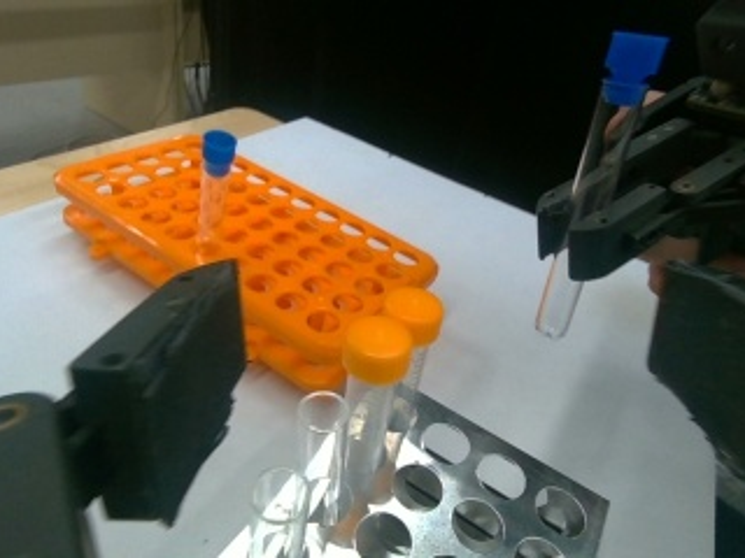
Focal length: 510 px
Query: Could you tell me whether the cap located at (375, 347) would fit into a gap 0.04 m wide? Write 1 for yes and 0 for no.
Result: 1
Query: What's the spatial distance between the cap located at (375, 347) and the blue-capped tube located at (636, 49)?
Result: 0.120 m
